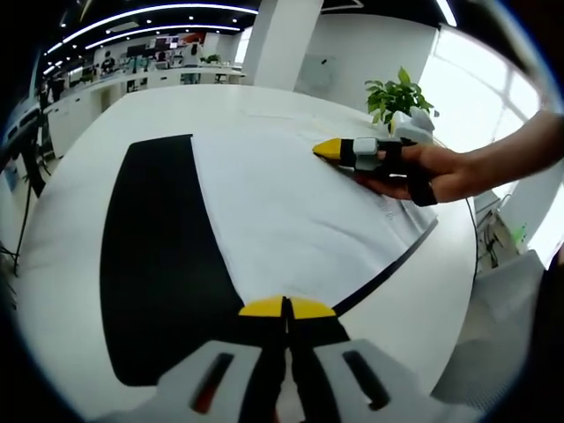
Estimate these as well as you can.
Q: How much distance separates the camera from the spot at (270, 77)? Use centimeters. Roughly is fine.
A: 227 cm
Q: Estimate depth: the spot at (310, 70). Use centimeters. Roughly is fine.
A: 271 cm
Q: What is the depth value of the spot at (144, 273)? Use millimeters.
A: 104 mm
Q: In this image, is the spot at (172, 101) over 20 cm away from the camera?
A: Yes
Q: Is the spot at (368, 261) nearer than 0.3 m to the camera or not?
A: Yes
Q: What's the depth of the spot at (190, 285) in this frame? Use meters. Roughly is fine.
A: 0.11 m
